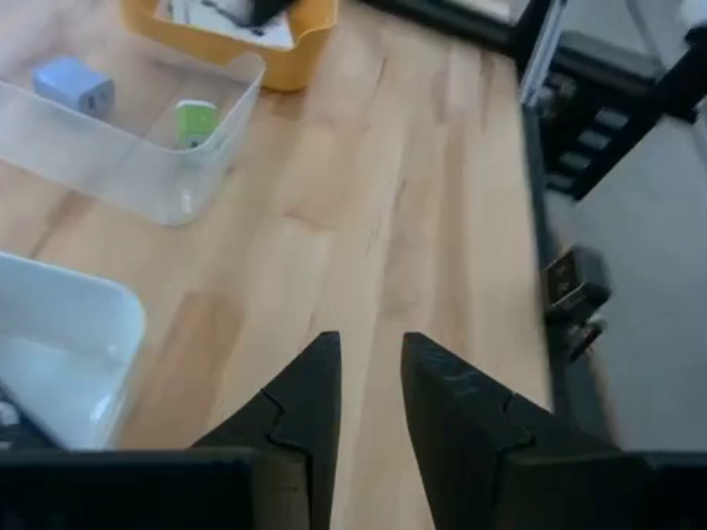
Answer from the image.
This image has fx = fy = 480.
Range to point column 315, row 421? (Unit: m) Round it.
0.06 metres
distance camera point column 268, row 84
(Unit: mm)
467 millimetres
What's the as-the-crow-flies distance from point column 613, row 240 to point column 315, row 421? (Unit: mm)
2144 millimetres
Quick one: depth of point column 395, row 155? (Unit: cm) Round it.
48 centimetres
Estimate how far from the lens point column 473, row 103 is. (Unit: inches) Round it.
23 inches
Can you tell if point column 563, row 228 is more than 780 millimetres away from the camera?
No
